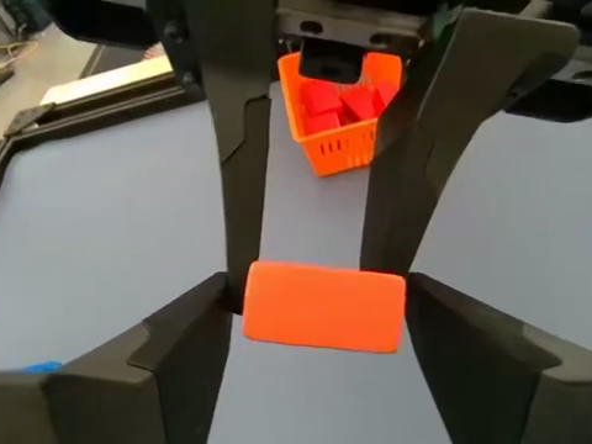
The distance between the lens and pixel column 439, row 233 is 31 centimetres.
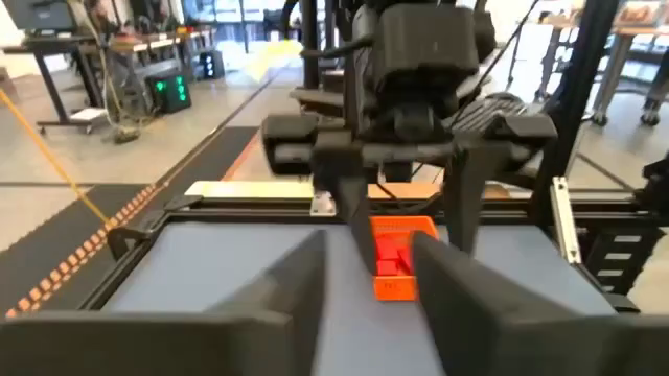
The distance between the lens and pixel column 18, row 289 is 172 centimetres.
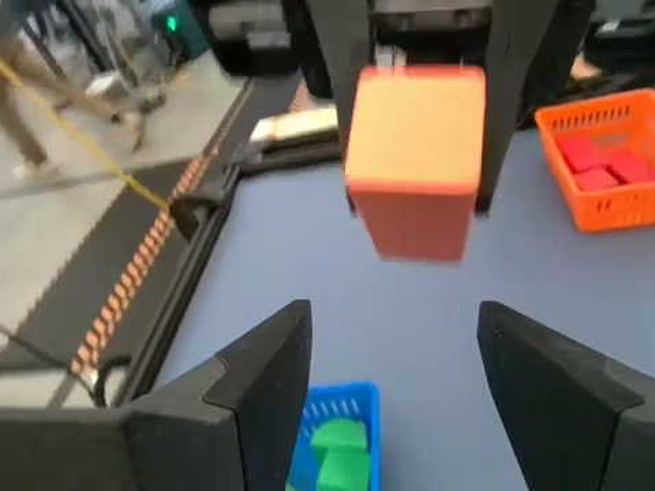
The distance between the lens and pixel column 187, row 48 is 450 centimetres.
